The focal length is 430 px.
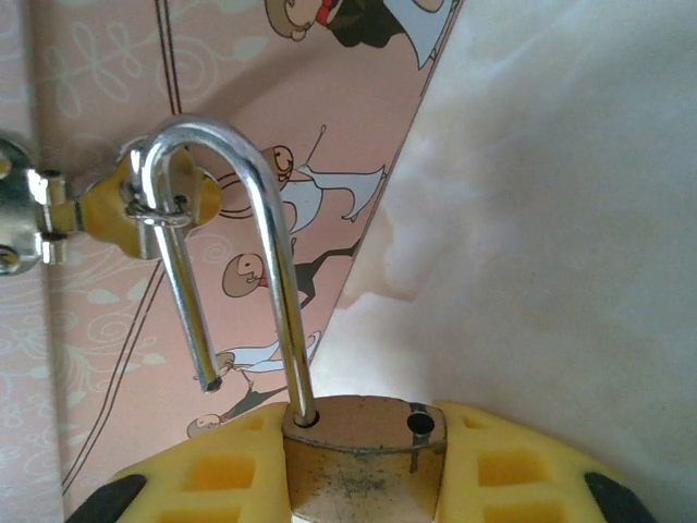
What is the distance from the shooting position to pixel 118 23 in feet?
0.247

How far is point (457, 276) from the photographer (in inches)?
3.62

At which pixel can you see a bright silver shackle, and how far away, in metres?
(271, 219), 0.067 metres

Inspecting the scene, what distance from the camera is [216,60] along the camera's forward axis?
82 millimetres

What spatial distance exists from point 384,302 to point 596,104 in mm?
63

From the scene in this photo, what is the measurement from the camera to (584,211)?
0.231 feet

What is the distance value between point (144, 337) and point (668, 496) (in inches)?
4.39

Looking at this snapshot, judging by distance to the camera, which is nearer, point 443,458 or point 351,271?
point 443,458

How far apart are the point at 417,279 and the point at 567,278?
35 millimetres

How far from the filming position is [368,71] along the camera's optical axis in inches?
3.51

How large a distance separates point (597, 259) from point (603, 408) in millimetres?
25

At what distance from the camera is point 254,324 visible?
115mm

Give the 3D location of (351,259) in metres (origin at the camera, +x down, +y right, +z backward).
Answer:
(-0.002, 0.001, -0.117)

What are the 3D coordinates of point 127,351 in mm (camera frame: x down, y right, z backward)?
(22, -57, -110)

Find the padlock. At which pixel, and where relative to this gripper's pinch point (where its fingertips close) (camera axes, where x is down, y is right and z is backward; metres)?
[361, 435], offset (-0.005, 0.002, 0.016)

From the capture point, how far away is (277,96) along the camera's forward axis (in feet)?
0.287

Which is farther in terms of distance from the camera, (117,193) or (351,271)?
(351,271)

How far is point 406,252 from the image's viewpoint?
0.339 feet
